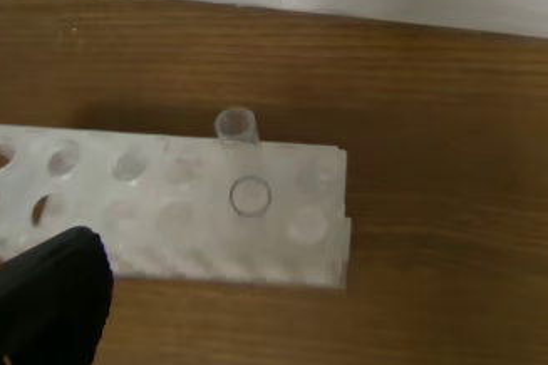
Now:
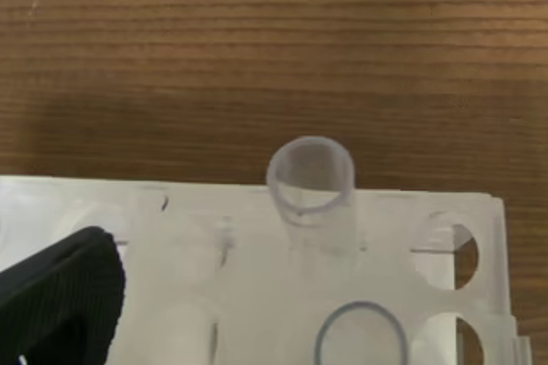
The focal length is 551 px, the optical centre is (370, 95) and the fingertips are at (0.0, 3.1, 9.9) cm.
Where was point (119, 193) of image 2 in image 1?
[142, 143]
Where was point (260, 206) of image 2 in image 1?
[217, 150]
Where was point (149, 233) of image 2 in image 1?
[159, 160]
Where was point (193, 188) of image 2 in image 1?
[182, 139]
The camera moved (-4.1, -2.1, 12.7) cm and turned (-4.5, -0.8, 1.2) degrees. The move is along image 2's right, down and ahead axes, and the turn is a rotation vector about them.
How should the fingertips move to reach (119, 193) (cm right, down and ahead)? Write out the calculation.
In image 1: (142, 143)
Lens distortion: small
With the camera's turn undone = (142, 143) rotated by (4.5, 0.8, -1.2) degrees = (152, 104)
Disparity in y = 104 - 193 = -89 px
Pixels from centre = 104 - 95 = 9 px
Depth = (focal length · move down - pixels from centre · move ahead) / disparity = (551 · (-2.1) - 9 · 12.7) / (-89) = (-1157.1 - 114.3) / (-89) = -1271.4 / (-89) = 14.3 cm
Right of the camera = (x - centre x) · depth / focal length = (119 - 370) · 14.3 / 551 = -6.5 cm
Down from the camera = (y - centre y) · depth / focal length = (193 - 95) · 14.3 / 551 = 2.5 cm
Offset = (right, down, depth) - fingertips = (-6.5, 2.5, 14.3) - (0.0, 3.1, 9.9) = (-6.5, -0.6, 4.4) cm
Would closing now pinch that exact spot? no
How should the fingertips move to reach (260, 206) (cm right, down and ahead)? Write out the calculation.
In image 1: (217, 150)
Lens distortion: small
With the camera's turn undone = (217, 150) rotated by (4.5, 0.8, -1.2) degrees = (227, 110)
Disparity in y = 110 - 206 = -96 px
Pixels from centre = 110 - 95 = 15 px
Depth = (focal length · move down - pixels from centre · move ahead) / disparity = (551 · (-2.1) - 15 · 12.7) / (-96) = (-1157.1 - 190.5) / (-96) = -1347.6 / (-96) = 14.0 cm
Right of the camera = (x - centre x) · depth / focal length = (260 - 370) · 14.0 / 551 = -2.8 cm
Down from the camera = (y - centre y) · depth / focal length = (206 - 95) · 14.0 / 551 = 2.8 cm
Offset = (right, down, depth) - fingertips = (-2.8, 2.8, 14.0) - (0.0, 3.1, 9.9) = (-2.8, -0.3, 4.1) cm
Would closing now pinch that exact spot? no
